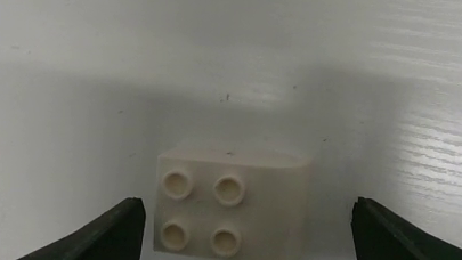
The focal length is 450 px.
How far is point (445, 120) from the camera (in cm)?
14.5
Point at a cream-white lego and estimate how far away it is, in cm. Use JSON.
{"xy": [231, 203], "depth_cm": 13.3}
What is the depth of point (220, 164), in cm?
13.5
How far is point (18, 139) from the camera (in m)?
0.163
